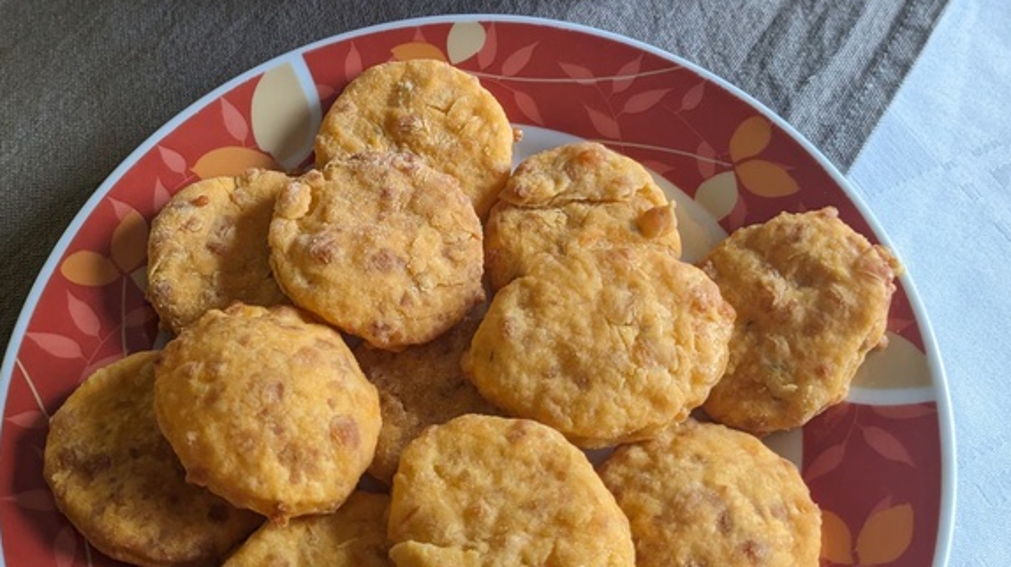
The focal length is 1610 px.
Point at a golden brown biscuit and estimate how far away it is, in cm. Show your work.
Position in the image: (605, 344)
Endpoints: (464, 365), (731, 326)
Apparent span = √((731 - 464)² + (365 - 326)²) = 270 px
True span ≈ 6.4 cm
Depth = focal length × true span / apparent span = 1610 × 6.4 / 270 = 38.2 cm
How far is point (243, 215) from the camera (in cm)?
41.4
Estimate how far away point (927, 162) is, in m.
0.470
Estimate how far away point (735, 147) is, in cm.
43.6
